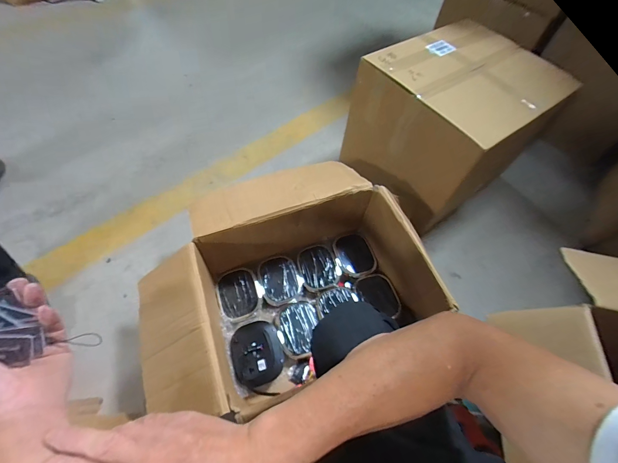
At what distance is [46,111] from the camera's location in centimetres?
108.7

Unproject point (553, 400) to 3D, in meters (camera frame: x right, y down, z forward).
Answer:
(0.194, 0.134, 0.231)

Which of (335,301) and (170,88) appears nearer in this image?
(335,301)

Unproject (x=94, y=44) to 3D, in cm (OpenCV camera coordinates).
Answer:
(-91.7, -80.2, 124.8)

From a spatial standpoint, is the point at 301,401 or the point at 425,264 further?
the point at 425,264

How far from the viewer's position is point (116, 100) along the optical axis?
1.22 meters

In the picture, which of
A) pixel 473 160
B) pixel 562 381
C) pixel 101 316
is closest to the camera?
pixel 562 381

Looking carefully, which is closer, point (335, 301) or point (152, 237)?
point (335, 301)

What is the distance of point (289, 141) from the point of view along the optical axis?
1.12m

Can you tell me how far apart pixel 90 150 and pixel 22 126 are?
0.22m

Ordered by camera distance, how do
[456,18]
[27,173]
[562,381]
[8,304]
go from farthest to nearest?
[456,18], [27,173], [8,304], [562,381]

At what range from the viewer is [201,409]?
494mm

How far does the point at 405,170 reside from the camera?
813 millimetres

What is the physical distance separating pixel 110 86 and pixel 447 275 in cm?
147.7

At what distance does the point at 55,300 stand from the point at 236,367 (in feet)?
1.68

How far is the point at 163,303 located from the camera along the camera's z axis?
0.58 metres

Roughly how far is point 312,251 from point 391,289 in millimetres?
237

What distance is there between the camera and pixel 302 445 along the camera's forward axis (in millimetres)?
259

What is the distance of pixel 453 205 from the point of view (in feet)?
3.07

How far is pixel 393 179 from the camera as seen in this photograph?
0.87 meters

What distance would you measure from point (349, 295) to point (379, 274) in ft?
0.41

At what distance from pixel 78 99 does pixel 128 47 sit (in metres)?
0.35

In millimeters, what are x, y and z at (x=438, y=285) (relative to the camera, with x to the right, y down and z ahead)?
(274, 114, 620)
